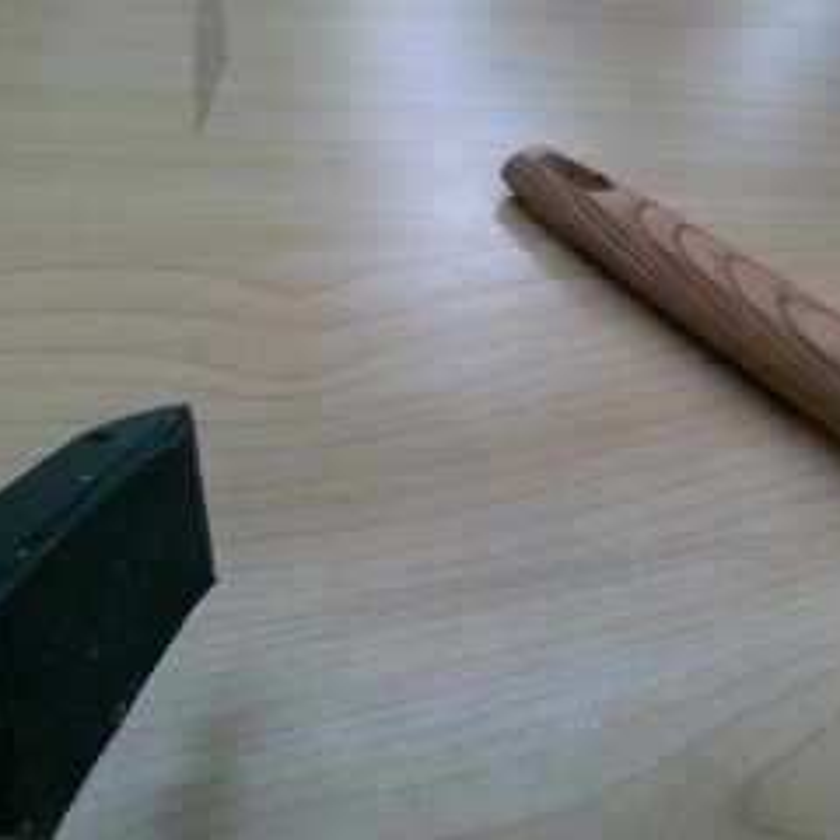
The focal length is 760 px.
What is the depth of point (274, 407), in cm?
14.4
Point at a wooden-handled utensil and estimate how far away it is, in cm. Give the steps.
Location: (740, 316)
Endpoints: (718, 349), (770, 271)
Size in pixels = √((770 − 718)² + (349 − 271)²) = 94 px
Real size ≈ 2.0 cm
Depth = focal length × real size ÷ size in pixels = 760 × 2.0 ÷ 94 = 16.2 cm
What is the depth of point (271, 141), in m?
0.201
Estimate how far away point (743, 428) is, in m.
0.158
